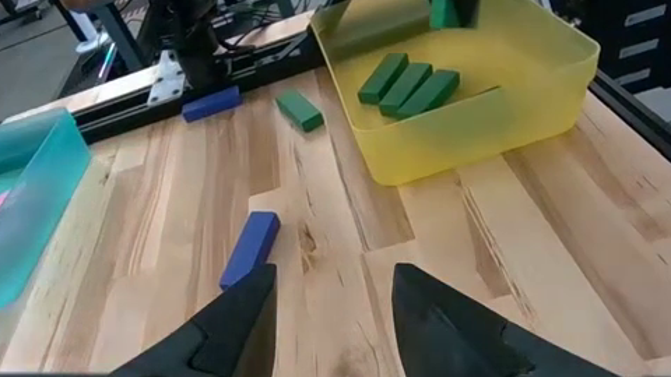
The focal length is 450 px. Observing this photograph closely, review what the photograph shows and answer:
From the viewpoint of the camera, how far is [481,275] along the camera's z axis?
0.305 meters

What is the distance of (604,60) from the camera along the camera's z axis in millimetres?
617

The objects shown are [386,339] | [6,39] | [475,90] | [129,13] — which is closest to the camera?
[386,339]

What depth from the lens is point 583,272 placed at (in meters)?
0.290

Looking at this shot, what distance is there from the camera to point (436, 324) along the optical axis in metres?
0.081

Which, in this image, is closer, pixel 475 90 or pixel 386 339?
pixel 386 339

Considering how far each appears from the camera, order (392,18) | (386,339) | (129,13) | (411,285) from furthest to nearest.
(129,13)
(392,18)
(386,339)
(411,285)

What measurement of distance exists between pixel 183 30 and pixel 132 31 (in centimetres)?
127.1

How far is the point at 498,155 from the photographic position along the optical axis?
0.381 m

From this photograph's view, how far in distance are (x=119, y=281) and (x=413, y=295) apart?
36.5 centimetres

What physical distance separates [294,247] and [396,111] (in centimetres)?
17.3

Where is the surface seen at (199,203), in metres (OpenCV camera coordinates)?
(-0.135, 0.014, 0.436)

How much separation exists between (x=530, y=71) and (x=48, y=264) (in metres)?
0.506

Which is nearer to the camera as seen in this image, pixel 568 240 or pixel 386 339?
pixel 386 339

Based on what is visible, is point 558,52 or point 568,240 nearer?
point 568,240

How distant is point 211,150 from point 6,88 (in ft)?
12.893

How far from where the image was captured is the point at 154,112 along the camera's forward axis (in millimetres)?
576

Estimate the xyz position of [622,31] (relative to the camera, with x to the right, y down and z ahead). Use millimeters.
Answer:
(352, -193, 593)

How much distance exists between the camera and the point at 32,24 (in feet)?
15.159

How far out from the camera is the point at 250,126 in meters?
0.513

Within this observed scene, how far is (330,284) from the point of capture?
32.9 centimetres

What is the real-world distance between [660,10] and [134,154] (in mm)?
656

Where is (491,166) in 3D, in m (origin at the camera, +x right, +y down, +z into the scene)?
(0.124, -0.017, 0.374)
